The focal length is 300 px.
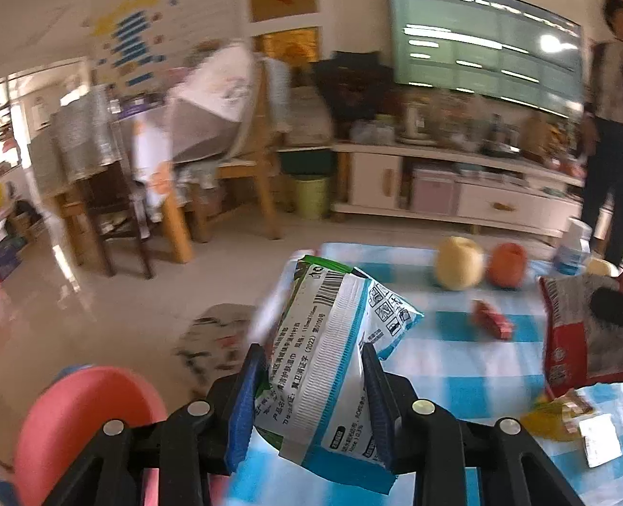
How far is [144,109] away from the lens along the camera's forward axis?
1.003m

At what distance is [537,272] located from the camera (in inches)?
17.12

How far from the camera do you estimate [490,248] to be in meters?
1.295

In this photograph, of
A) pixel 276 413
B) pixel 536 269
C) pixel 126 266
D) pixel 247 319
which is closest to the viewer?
pixel 276 413

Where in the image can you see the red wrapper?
(586, 340)

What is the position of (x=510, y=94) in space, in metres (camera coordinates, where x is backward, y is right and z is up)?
(-1.181, 1.087, 0.911)

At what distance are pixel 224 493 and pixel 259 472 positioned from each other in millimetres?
40

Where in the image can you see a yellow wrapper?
(553, 416)

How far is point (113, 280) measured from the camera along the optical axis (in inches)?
51.76

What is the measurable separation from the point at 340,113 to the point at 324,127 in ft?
0.423

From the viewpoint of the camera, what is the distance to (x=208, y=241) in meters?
1.562

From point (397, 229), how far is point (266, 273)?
0.735 m

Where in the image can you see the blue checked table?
[457,349]

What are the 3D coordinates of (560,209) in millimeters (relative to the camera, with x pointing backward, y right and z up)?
(-1176, 1364, 278)

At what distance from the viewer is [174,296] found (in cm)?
117.6

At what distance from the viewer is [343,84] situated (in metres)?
1.282

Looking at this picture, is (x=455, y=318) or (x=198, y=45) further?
(x=198, y=45)

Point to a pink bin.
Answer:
[88, 421]

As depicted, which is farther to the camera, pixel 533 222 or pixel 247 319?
pixel 533 222

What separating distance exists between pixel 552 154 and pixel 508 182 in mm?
351

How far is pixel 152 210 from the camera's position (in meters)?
1.203
